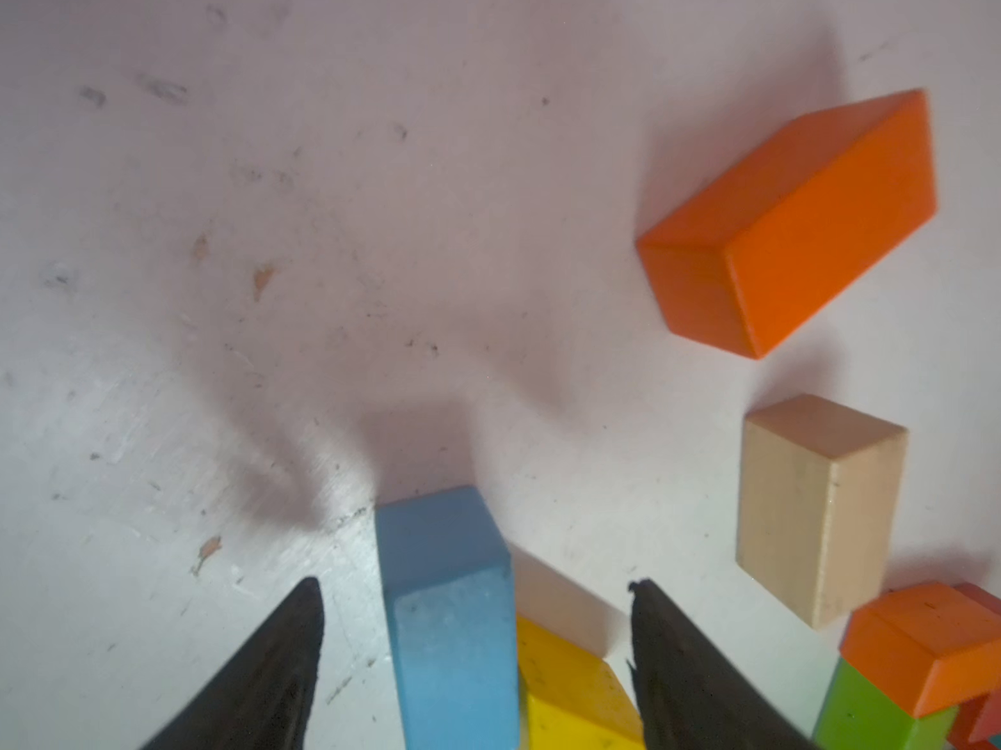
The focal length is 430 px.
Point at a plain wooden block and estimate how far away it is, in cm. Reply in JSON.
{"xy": [820, 453], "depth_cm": 12.3}
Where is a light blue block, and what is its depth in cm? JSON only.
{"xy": [445, 559], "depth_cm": 9.5}
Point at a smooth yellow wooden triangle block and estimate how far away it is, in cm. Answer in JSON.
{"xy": [581, 713], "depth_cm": 11.6}
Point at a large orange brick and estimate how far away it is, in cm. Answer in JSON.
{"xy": [752, 256], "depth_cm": 9.1}
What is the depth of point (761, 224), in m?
0.09
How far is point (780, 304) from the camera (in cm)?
9.7
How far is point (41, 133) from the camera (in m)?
0.07
